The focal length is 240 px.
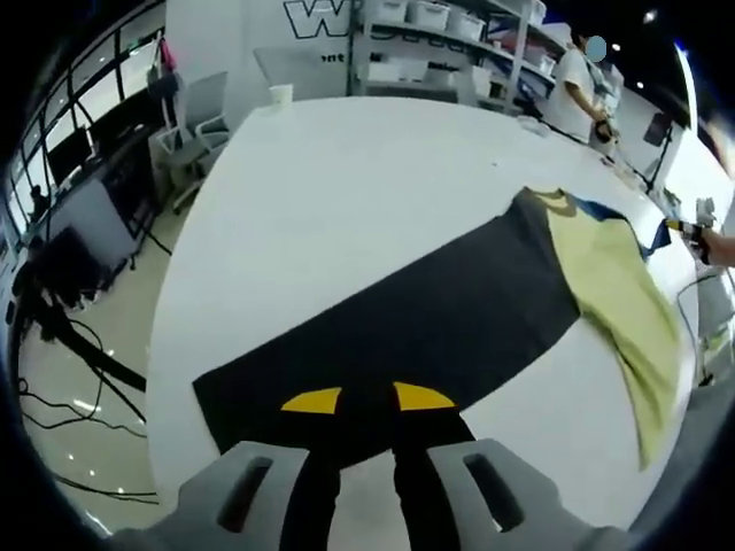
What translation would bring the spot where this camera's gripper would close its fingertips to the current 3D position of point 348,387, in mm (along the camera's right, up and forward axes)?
(-12, -19, 16)

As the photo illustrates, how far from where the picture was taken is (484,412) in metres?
0.131

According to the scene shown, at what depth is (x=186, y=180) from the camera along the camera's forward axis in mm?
1551

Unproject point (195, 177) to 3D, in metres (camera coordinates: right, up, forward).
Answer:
(-1.400, 0.775, 1.447)

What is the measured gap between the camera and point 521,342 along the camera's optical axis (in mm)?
162

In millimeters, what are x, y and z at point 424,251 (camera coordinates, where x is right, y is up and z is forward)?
(47, 21, 218)

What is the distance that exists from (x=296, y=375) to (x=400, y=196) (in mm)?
219

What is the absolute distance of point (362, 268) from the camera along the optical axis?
7.97 inches

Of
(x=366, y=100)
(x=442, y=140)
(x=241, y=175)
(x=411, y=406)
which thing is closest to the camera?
(x=411, y=406)

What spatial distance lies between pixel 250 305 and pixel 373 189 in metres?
0.190

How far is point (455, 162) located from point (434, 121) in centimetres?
27.2

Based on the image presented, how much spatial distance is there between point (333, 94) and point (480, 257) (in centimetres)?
246.2

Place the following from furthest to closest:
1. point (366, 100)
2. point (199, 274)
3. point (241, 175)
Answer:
point (366, 100) → point (241, 175) → point (199, 274)

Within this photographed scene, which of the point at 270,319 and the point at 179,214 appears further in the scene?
the point at 179,214

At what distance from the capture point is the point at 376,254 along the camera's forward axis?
21.3 centimetres

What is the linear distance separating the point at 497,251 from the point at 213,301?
268mm

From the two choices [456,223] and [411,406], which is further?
[456,223]

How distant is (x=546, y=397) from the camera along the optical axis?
0.439 ft

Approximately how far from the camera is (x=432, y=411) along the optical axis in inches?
3.23

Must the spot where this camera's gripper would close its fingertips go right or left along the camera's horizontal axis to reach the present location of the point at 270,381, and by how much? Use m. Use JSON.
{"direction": "left", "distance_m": 0.063}

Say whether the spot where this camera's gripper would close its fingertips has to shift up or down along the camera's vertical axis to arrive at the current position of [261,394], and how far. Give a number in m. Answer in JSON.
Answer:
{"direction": "down", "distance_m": 0.026}

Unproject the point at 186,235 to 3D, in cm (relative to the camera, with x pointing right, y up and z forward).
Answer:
(-21.4, 4.5, 21.9)

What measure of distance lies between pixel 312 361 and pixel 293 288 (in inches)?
2.47

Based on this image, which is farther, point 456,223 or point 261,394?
point 456,223

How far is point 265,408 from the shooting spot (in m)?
0.126

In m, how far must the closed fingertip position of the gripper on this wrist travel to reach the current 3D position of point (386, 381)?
0.028

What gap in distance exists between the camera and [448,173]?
1.058ft
